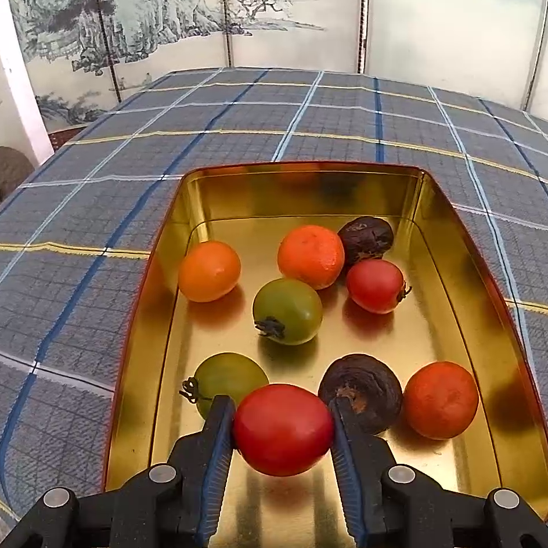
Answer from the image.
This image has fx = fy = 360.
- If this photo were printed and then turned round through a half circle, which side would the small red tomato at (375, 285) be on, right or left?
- left
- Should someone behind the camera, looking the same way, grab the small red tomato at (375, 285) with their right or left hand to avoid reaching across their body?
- right
